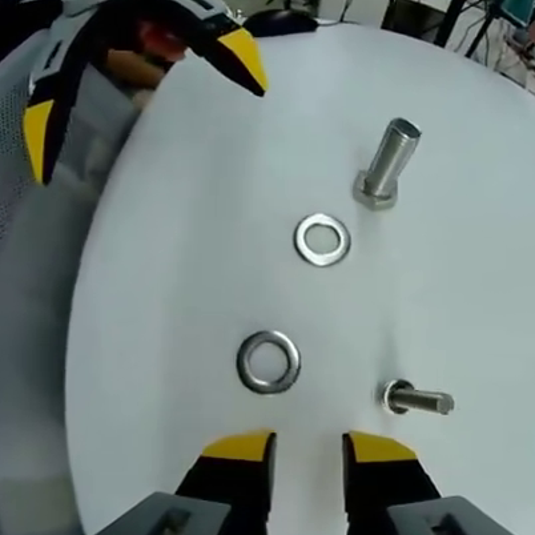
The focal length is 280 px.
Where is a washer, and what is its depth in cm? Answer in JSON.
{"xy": [328, 258], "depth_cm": 16.7}
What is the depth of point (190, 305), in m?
0.158
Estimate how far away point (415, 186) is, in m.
0.187
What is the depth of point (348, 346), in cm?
15.7
